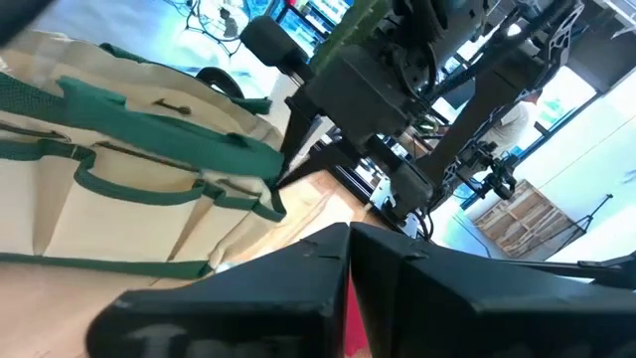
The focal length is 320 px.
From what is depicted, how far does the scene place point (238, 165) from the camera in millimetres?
222

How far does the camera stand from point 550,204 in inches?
169.24

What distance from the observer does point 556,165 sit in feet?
13.642

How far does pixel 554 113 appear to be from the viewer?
4.060 meters

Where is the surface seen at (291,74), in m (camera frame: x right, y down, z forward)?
(-0.023, -0.086, 0.257)

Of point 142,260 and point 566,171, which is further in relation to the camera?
point 566,171

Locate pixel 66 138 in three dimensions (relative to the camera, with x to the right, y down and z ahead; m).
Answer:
(-0.138, -0.024, 0.173)

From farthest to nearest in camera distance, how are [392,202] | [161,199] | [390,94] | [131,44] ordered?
[131,44], [392,202], [161,199], [390,94]

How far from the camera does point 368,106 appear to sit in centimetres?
18.3

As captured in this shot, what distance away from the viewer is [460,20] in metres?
0.211

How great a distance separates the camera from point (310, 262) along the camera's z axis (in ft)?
0.200

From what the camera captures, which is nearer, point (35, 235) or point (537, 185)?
point (35, 235)

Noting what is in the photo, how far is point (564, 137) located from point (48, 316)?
16.859 feet

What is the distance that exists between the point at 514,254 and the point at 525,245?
0.193m

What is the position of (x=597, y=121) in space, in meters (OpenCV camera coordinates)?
(3.414, -0.742, 3.913)

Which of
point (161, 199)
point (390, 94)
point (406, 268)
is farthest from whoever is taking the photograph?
point (161, 199)

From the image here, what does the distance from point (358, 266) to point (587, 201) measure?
5.233 meters

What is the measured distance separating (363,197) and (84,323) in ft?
1.762

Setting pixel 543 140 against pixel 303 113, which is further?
pixel 543 140

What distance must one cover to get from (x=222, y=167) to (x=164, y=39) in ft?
10.492

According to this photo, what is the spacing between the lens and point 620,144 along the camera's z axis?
384.3cm

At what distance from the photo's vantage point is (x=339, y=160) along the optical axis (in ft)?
0.816

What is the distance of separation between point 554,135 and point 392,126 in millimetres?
4973
